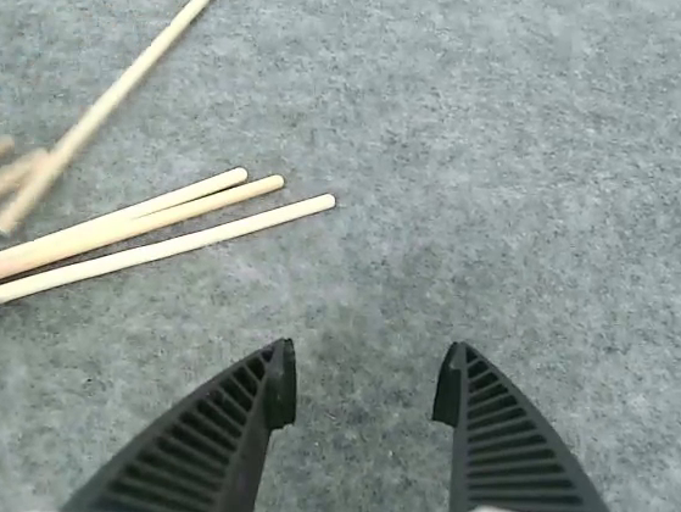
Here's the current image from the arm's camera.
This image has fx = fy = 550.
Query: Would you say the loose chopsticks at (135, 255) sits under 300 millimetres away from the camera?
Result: Yes.
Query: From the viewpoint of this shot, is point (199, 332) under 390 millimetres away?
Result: Yes.
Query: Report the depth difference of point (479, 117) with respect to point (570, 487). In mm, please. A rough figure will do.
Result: 143 millimetres behind.
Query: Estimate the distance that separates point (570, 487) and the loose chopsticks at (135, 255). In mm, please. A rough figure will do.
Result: Close to 140 millimetres.
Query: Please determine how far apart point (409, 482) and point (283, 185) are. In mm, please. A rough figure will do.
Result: My estimate is 106 millimetres.
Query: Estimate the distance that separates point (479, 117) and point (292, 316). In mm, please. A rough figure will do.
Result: It comes to 116 millimetres.
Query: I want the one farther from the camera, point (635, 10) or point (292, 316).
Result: That would be point (635, 10).
